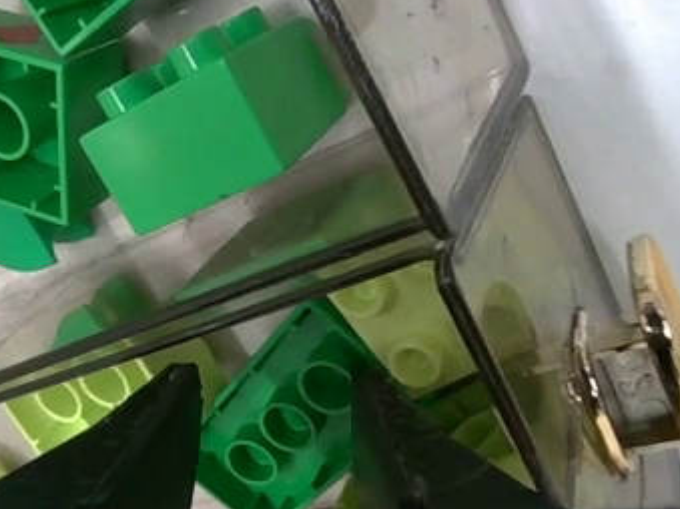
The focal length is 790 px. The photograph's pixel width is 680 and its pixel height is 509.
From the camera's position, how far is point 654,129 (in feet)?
0.424

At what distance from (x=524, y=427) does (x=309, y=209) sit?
57mm

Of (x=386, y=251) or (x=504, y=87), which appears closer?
(x=386, y=251)

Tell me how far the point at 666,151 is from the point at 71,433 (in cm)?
13.7

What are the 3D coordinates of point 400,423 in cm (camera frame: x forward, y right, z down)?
(11.0, 0.8, 2.4)

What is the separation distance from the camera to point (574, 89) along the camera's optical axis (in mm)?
131

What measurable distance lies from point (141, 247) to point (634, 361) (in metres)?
0.105

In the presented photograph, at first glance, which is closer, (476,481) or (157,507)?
(476,481)

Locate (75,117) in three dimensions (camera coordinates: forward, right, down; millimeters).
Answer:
(135, -46, -24)

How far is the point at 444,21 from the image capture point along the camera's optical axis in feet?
0.381

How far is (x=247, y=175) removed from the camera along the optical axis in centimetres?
11.7

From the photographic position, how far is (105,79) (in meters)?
0.140

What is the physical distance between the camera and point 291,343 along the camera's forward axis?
0.499 feet

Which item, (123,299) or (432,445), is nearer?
(432,445)

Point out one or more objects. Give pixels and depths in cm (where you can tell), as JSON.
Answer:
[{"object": "green bin", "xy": [376, 49]}, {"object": "green brick", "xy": [291, 435], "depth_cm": 15.9}]

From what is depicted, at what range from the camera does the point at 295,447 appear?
0.524ft

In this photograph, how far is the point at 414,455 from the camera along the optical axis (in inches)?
3.83

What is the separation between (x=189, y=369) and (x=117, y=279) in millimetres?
31
